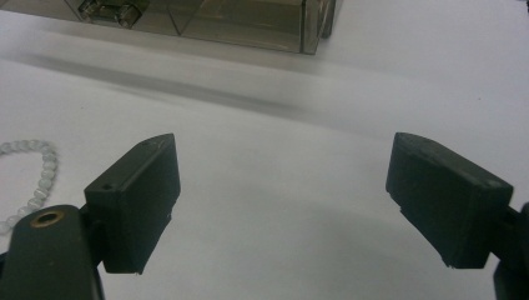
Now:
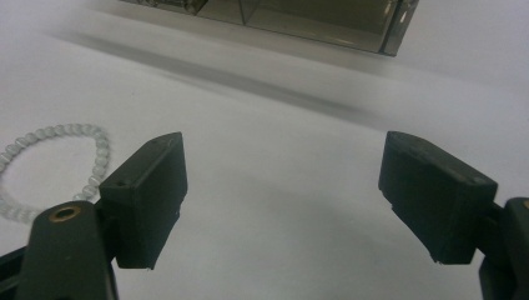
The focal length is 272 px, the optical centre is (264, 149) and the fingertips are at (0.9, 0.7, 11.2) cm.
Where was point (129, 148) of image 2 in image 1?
[77, 159]
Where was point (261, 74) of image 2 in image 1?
[206, 81]
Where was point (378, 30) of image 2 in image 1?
[296, 31]
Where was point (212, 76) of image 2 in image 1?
[159, 86]
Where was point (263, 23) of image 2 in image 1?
[198, 32]
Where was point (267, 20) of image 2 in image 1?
[201, 30]
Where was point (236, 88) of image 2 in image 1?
[182, 95]
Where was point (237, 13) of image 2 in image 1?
[170, 25]
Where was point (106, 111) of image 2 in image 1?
[55, 126]
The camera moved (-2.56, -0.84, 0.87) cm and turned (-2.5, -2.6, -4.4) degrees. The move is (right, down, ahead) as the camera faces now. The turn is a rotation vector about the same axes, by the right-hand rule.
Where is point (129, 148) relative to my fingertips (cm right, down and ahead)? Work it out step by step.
Match in image 1: (77, 159)
Lens distortion: small
With the camera's turn undone = (77, 159) rotated by (2.5, 2.6, 4.4) degrees = (95, 134)
Shift in x = 95 - 129 = -34 px
Pixels from centre = 95 - 264 = -169 px
Depth = (focal length * move right - pixels from centre * move ahead) / shift = (272 * (-2.56) - (-169) * 0.87) / (-34) = (-696.32 - (-147.03)) / (-34) = -549.29 / (-34) = 16.2 cm
Right of the camera = (x - centre x) * depth / focal length = (129 - 264) * 16.2 / 272 = -8.0 cm
Down from the camera = (y - centre y) * depth / focal length = (148 - 149) * 16.2 / 272 = -0.1 cm
Offset = (right, down, depth) - fingertips = (-8.0, -0.1, 16.2) - (0.9, 0.7, 11.2) = (-8.9, -0.8, 5.0) cm
If I closed now, would that point be between the fingertips? no
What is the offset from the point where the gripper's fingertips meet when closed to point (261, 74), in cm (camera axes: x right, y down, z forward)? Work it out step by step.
Match in image 1: (206, 81)
Lens distortion: small
With the camera's turn undone = (206, 81) rotated by (2.5, 2.6, 4.4) degrees = (224, 65)
Shift in x = 224 - 261 = -37 px
Pixels from centre = 224 - 264 = -40 px
Depth = (focal length * move right - pixels from centre * move ahead) / shift = (272 * (-2.56) - (-40) * 0.87) / (-37) = (-696.32 - (-34.8)) / (-37) = -661.52 / (-37) = 17.9 cm
Right of the camera = (x - centre x) * depth / focal length = (261 - 264) * 17.9 / 272 = -0.2 cm
Down from the camera = (y - centre y) * depth / focal length = (74 - 149) * 17.9 / 272 = -4.9 cm
Offset = (right, down, depth) - fingertips = (-0.2, -4.9, 17.9) - (0.9, 0.7, 11.2) = (-1.1, -5.6, 6.7) cm
If I closed now, would that point be between the fingertips? no
